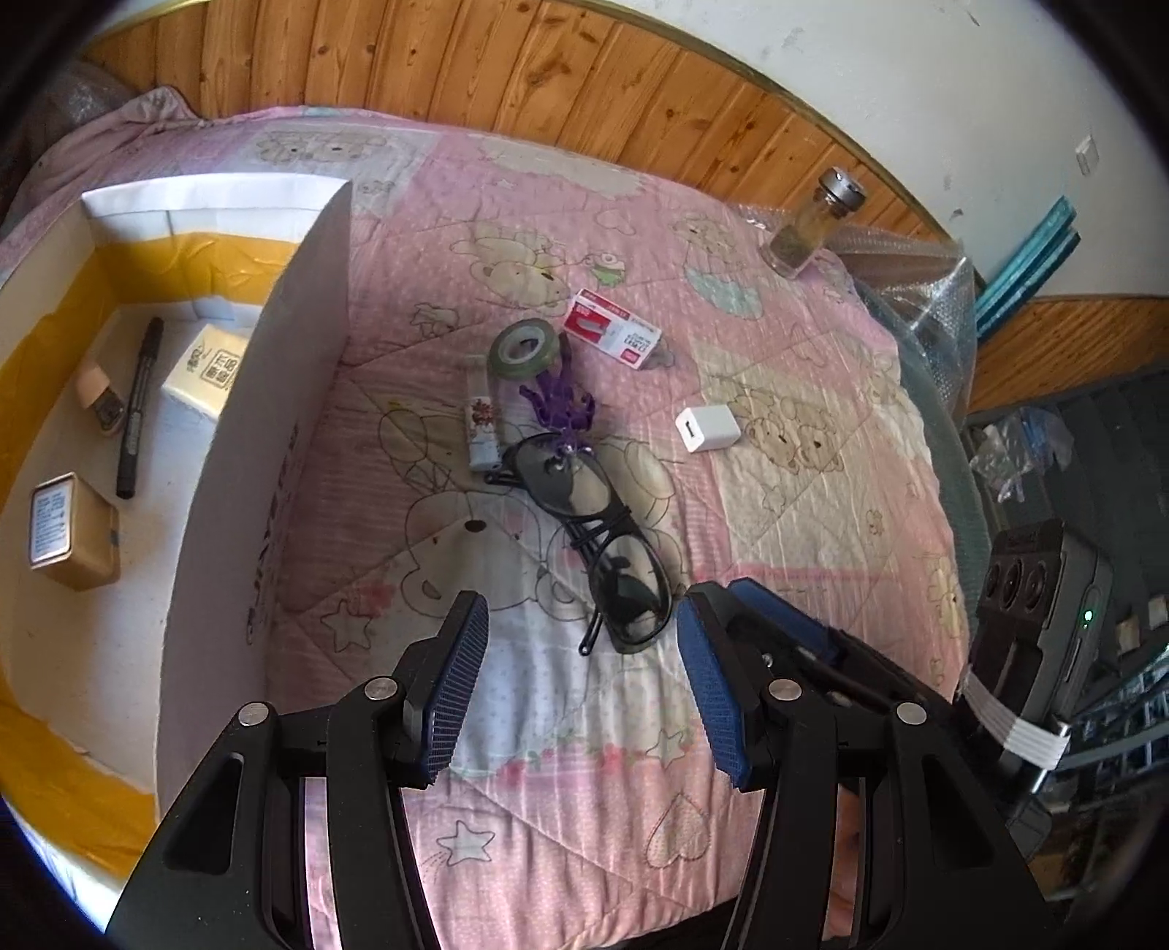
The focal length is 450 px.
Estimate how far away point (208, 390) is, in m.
0.19
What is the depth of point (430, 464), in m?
0.25
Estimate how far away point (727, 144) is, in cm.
48.5
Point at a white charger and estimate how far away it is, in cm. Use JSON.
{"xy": [703, 427], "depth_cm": 31.9}
